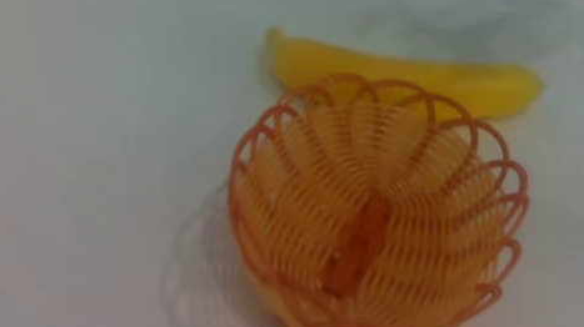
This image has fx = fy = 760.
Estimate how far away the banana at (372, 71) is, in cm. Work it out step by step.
Actual size ≈ 17.5 cm
Endpoints: (268, 55), (535, 98)
Size in the image = sqrt((535 - 268)^2 + (98 - 55)^2) = 270 px
Depth = focal length * actual size / size in the image = 760 * 17.5 / 270 = 49.3 cm
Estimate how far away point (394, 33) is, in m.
0.577
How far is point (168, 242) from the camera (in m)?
0.342
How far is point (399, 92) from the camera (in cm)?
41.5
